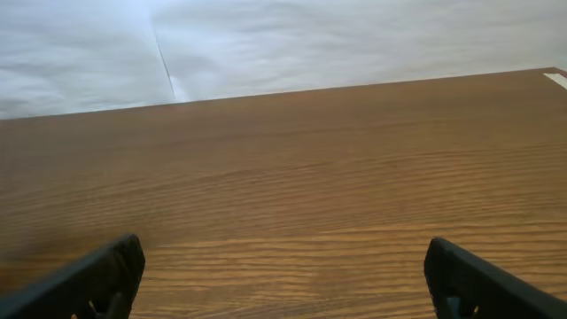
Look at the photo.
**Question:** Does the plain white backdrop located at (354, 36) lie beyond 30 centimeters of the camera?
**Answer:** Yes.

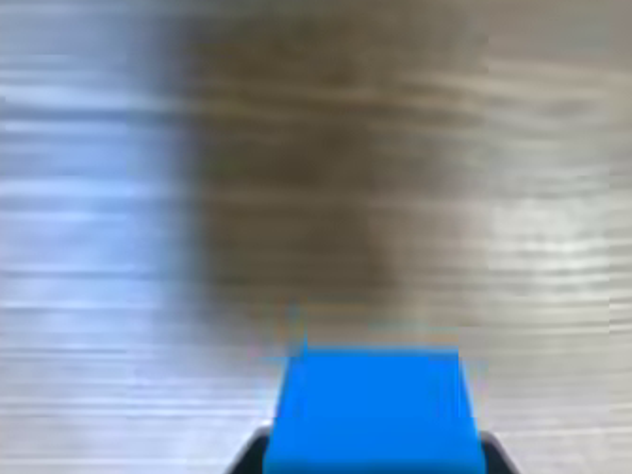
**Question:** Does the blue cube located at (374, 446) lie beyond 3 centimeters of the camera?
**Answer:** Yes.

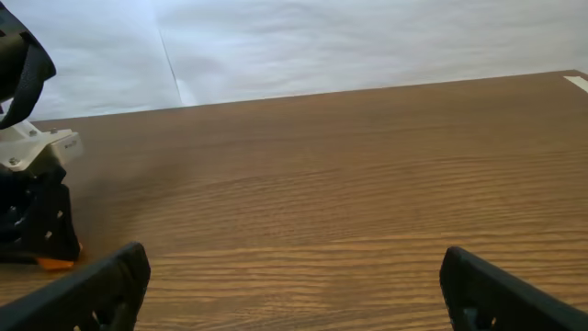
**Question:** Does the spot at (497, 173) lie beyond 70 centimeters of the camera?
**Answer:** No.

